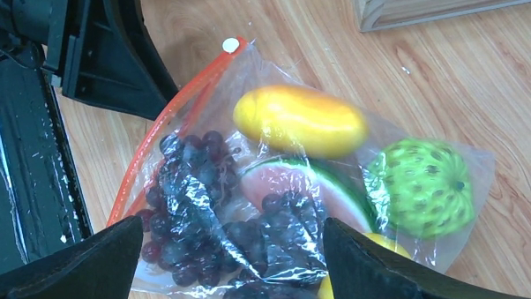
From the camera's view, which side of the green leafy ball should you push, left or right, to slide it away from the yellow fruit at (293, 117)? Left
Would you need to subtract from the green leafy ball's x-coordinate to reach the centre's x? Yes
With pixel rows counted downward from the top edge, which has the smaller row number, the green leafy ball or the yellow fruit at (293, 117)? The yellow fruit
